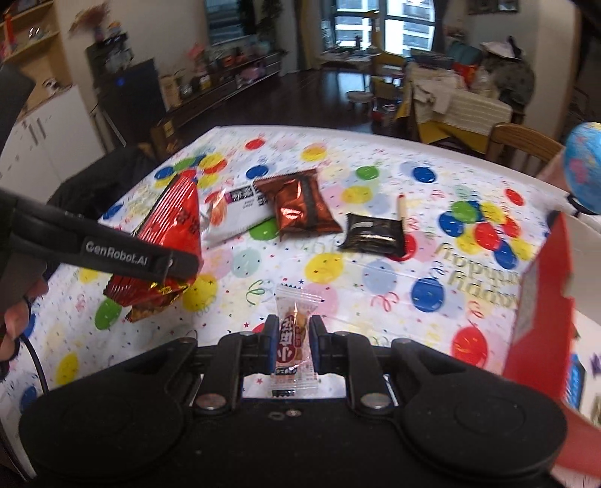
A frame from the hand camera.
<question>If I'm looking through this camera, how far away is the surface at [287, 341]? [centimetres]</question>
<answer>Close to 13 cm.</answer>
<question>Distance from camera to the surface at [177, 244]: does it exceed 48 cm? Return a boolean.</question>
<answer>False</answer>
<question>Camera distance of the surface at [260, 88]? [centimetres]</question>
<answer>The depth is 334 cm.</answer>
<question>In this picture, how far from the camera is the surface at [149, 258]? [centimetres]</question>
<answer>13 cm or so.</answer>
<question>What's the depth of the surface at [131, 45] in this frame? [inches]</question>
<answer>Depth: 66 in.</answer>
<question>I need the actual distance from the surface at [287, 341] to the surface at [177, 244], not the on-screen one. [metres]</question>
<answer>Straight line: 0.11 m.</answer>
